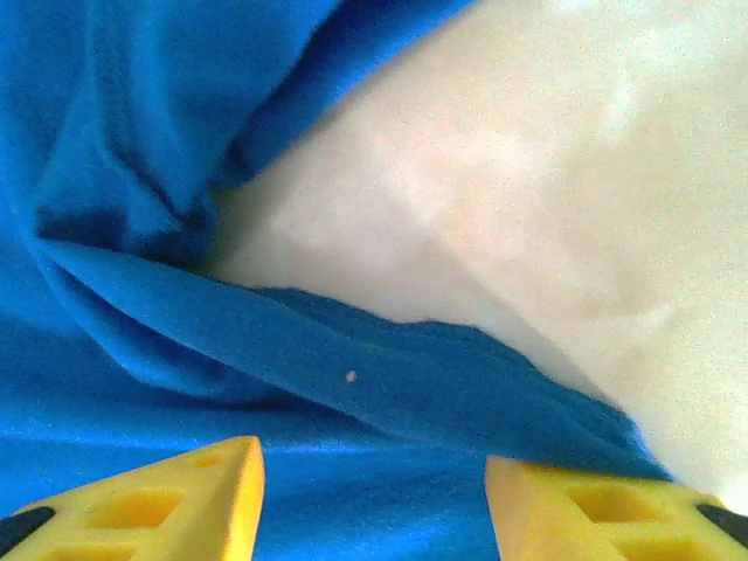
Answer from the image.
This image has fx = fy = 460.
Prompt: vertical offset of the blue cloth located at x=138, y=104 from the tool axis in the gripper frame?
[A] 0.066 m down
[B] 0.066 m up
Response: [B] 0.066 m up

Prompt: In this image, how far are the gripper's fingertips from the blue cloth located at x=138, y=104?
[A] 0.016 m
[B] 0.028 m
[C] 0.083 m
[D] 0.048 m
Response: [C] 0.083 m

